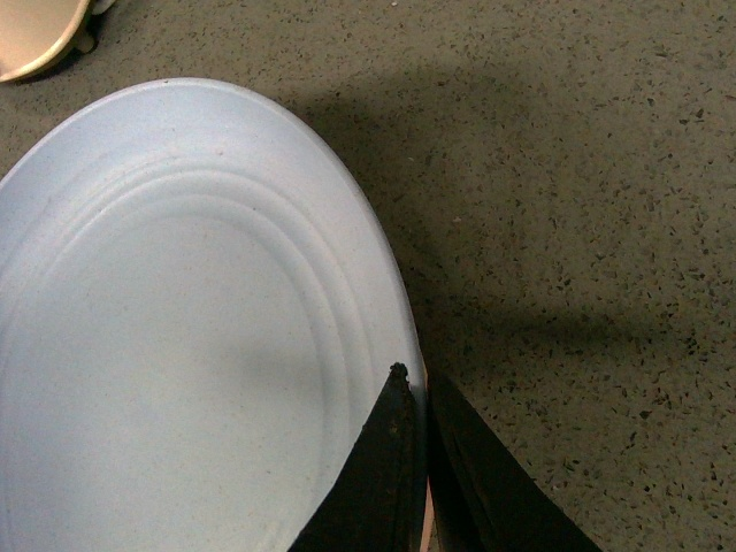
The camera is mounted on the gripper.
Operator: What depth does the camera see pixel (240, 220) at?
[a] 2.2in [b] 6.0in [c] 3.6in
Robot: [b] 6.0in
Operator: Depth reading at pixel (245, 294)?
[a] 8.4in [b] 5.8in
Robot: [b] 5.8in
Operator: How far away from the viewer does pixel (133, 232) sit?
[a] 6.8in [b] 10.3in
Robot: [a] 6.8in
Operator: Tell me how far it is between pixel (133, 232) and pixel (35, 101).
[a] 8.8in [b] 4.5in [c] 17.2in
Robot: [a] 8.8in
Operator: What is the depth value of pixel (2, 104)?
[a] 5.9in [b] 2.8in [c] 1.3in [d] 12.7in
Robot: [d] 12.7in
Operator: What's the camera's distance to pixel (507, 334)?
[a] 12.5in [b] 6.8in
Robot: [b] 6.8in
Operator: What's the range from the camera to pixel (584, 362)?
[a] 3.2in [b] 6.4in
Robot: [b] 6.4in
